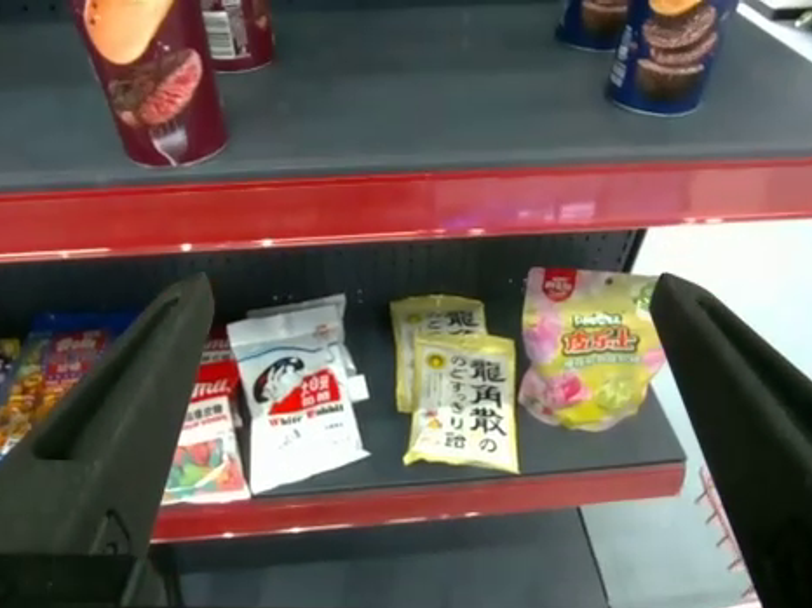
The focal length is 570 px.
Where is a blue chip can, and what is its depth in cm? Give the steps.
Position in the image: (671, 40)
Edge pixels: (622, 36), (712, 64)
Size in the image = √((712 − 622)² + (64 − 36)²) = 94 px
Real size ≈ 6.0 cm
Depth = focal length × real size / size in the image = 570 × 6.0 / 94 = 36.4 cm
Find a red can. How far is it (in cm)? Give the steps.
Position in the image: (145, 40)
Edge pixels: (103, 88), (212, 64)
Size in the image = √((212 − 103)² + (88 − 64)²) = 112 px
Real size ≈ 6.0 cm
Depth = focal length × real size / size in the image = 570 × 6.0 / 112 = 30.5 cm
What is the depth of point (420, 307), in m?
0.821
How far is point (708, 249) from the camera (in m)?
1.817
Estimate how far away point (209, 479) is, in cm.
65.0
